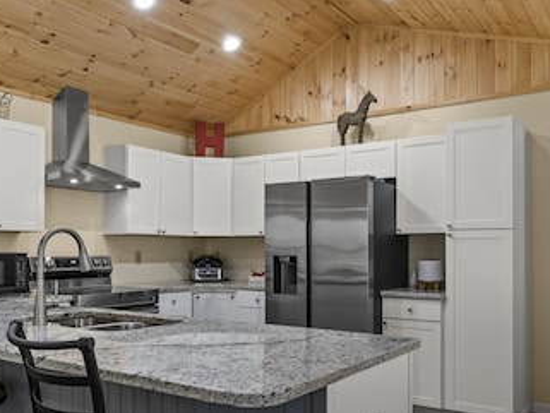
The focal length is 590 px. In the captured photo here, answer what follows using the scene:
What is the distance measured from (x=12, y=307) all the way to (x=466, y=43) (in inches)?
156

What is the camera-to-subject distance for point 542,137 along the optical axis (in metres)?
4.60

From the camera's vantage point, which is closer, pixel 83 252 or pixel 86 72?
pixel 83 252

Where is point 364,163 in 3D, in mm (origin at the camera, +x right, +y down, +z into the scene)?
(745, -345, 4997)

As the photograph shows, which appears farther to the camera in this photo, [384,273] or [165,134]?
[165,134]

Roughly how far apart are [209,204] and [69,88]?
1691mm

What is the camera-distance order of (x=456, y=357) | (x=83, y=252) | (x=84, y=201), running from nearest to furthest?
(x=83, y=252), (x=456, y=357), (x=84, y=201)

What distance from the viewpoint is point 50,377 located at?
4.61 feet

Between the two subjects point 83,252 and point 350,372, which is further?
point 83,252

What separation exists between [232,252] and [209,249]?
27 centimetres

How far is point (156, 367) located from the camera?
1527 millimetres

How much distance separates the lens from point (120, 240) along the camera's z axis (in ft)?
18.3

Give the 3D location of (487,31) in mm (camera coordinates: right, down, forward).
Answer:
(1653, -1342, 4760)

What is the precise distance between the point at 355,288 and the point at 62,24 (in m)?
2.84

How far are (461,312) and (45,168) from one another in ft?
10.8

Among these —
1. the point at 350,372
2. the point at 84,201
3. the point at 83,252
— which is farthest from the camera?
the point at 84,201

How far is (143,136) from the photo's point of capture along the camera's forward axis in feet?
19.3

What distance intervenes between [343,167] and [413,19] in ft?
4.26

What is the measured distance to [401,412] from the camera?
1.93 meters

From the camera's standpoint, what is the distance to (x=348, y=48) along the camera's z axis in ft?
18.5

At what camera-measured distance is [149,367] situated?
152 cm

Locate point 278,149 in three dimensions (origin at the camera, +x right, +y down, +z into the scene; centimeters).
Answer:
(4, -55, 601)

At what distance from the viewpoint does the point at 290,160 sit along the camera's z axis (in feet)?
18.0
